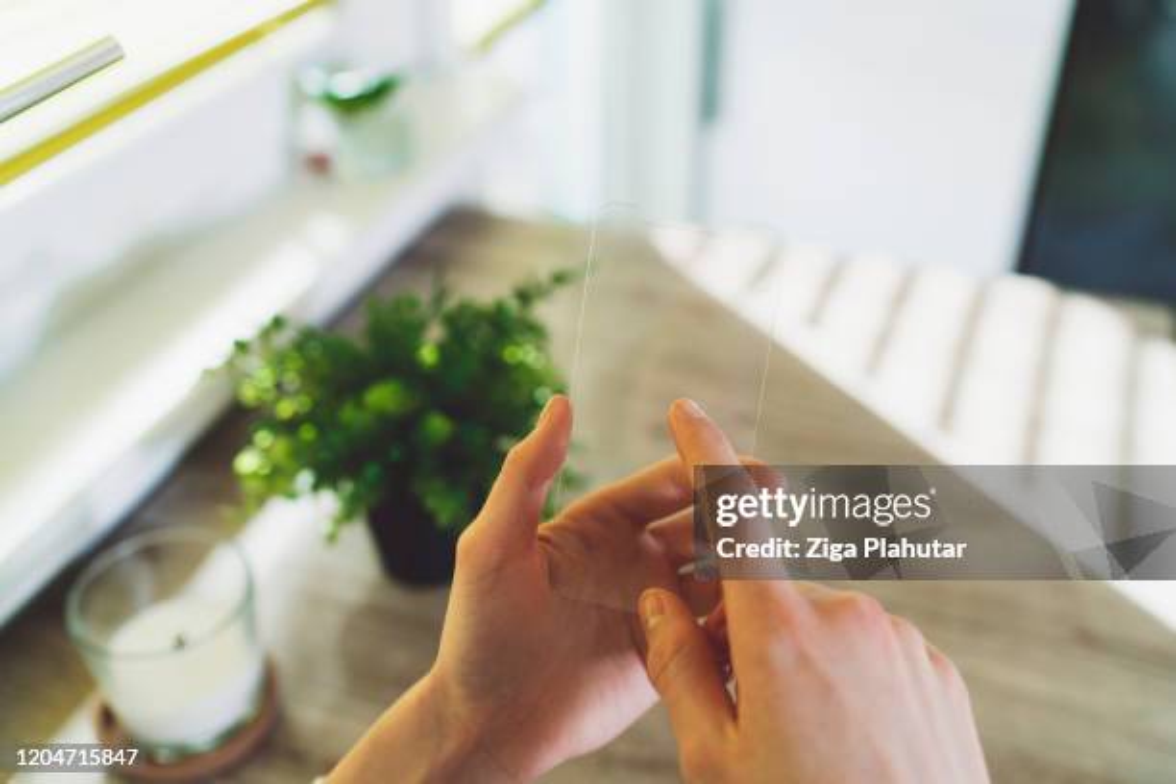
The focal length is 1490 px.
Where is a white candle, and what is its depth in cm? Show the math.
Pixel: (183, 673)
Edge pixels: (108, 698), (256, 646)
Size in pixels = √((256 - 108)² + (698 - 646)²) = 157 px
Real size ≈ 6.8 cm
Depth = focal length · real size / size in pixels = 1490 · 6.8 / 157 = 64.5 cm
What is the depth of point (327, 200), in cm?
91.2
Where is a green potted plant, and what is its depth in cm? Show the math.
Pixel: (396, 414)
Edge pixels: (235, 471), (550, 360)
Size in pixels = √((550 - 235)² + (471 - 360)²) = 334 px
Real size ≈ 15.5 cm
Depth = focal length · real size / size in pixels = 1490 · 15.5 / 334 = 69.1 cm
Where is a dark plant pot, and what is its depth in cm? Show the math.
Pixel: (412, 542)
Edge pixels: (381, 502), (444, 583)
Size in pixels = √((444 - 381)² + (583 - 502)²) = 103 px
Real size ≈ 5.0 cm
Depth = focal length · real size / size in pixels = 1490 · 5.0 / 103 = 72.3 cm
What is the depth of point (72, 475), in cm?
68.6
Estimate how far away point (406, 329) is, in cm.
69.5
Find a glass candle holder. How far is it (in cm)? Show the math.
Pixel: (171, 638)
Edge pixels: (141, 535), (202, 752)
Size in pixels = √((202 - 141)² + (752 - 535)²) = 225 px
Real size ≈ 10.0 cm
Depth = focal length · real size / size in pixels = 1490 · 10.0 / 225 = 66.2 cm
